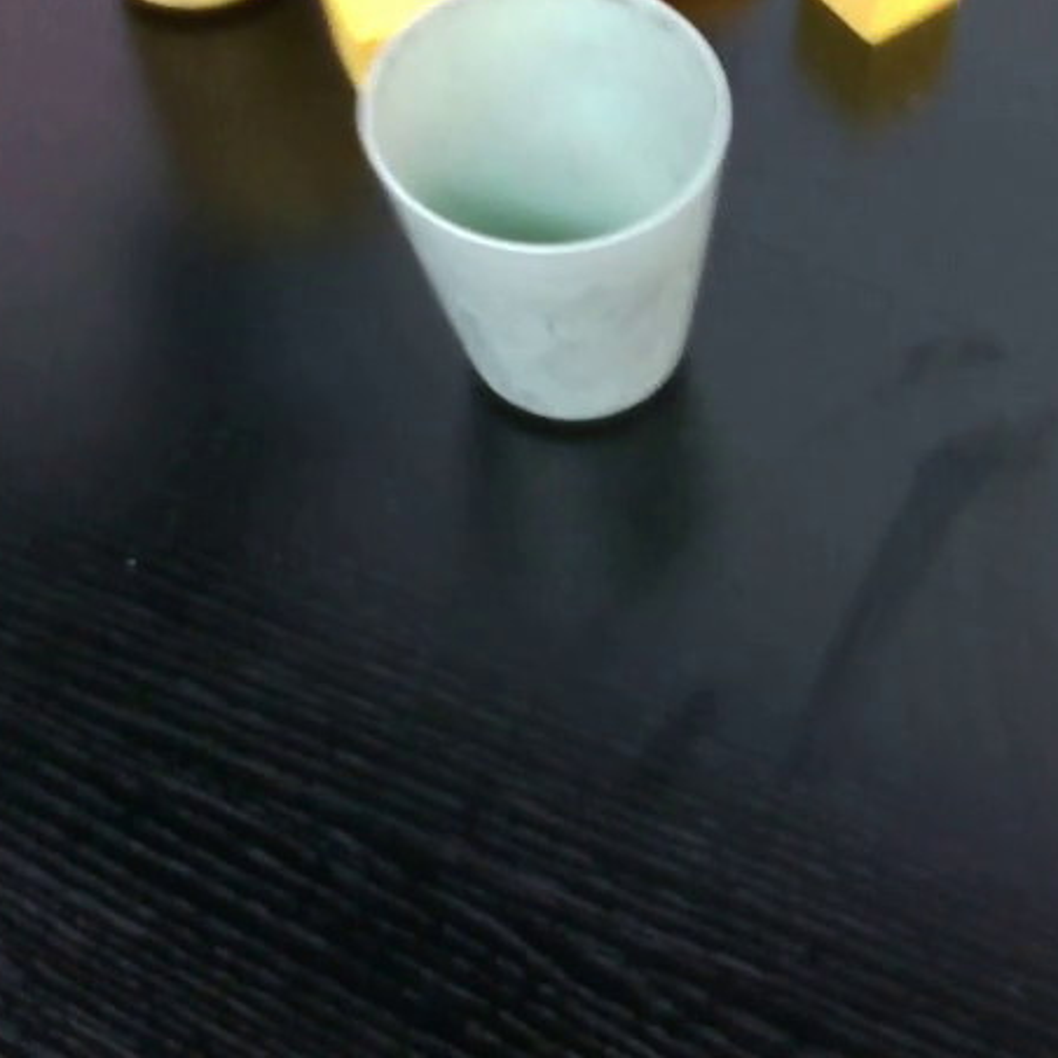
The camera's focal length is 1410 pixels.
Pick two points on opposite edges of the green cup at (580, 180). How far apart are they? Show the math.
Physical span ≈ 7.6 cm
Endpoints: (420, 260), (731, 107)
Span in the image = sqrt((731 - 420)^2 + (260 - 107)^2) = 347 px
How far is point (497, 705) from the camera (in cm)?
33.9
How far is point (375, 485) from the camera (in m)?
0.364
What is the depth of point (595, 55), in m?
0.337
